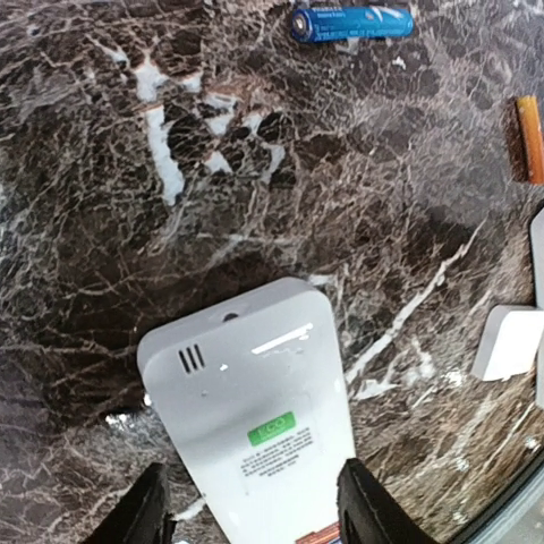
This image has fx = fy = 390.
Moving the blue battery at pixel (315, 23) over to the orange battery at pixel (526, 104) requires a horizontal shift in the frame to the right.
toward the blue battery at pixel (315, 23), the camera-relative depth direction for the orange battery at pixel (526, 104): closer
